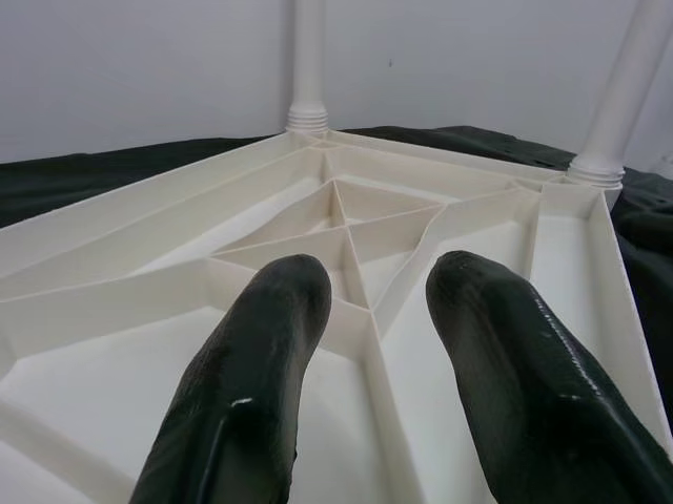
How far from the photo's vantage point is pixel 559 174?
0.409 metres

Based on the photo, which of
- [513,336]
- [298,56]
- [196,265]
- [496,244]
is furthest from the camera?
[298,56]

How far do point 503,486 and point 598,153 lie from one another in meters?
0.406

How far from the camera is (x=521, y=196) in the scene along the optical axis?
0.382m

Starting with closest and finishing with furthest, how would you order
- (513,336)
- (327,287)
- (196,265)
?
(513,336), (327,287), (196,265)

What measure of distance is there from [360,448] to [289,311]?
0.109 m

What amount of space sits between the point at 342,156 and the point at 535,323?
1.390ft

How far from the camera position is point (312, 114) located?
1.798ft

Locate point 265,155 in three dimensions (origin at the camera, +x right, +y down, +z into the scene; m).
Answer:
(-0.078, -0.098, 0.441)

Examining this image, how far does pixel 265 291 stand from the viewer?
0.076 metres

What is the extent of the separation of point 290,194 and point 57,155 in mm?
275

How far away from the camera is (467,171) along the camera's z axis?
409 mm

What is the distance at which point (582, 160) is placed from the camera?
1.312ft

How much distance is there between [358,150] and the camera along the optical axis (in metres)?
0.465

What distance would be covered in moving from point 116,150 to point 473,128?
590 mm

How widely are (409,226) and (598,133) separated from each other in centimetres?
22.3

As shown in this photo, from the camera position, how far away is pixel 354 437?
16.5 cm

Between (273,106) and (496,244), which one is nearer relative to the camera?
(496,244)

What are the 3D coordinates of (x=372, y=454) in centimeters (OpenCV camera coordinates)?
(1.1, 7.4, 15.8)

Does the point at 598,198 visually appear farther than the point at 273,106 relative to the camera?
No

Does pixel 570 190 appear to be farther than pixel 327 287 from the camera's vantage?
Yes

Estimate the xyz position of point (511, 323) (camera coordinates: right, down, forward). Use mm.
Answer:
(27, 11, 68)

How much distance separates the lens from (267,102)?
0.570 metres
